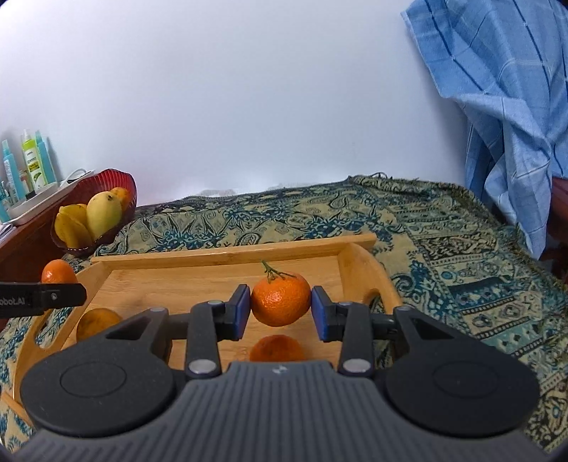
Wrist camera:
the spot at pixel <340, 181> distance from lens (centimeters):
54.1
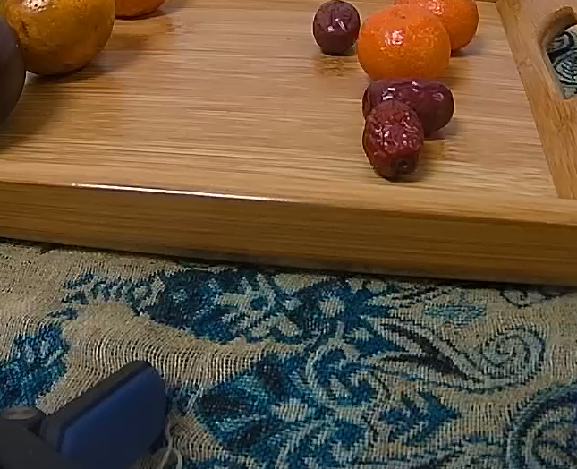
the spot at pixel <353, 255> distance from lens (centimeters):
17.8
